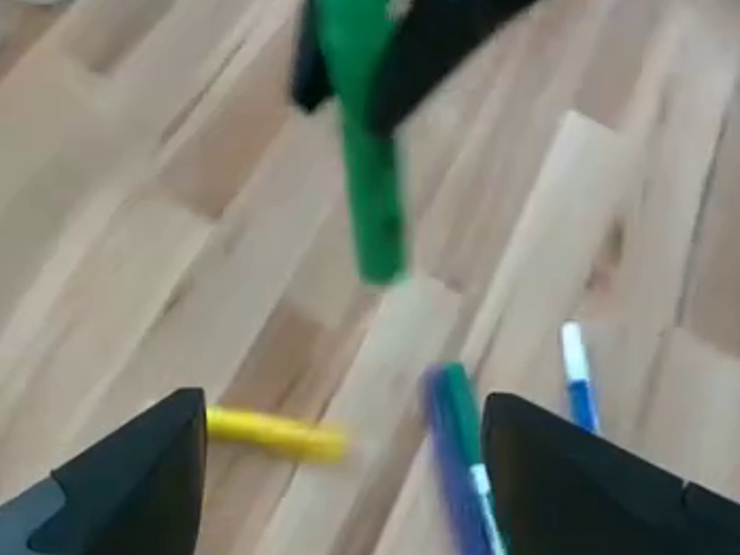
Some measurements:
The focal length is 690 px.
Answer right or left: which side of the yellow marker seen at 288,436 is the gripper on in the image?
Options: left | right
right
Moving the gripper 0.2 m ahead, are its fingertips left short of the yellow marker seen at 288,436?
Options: Yes | No
No
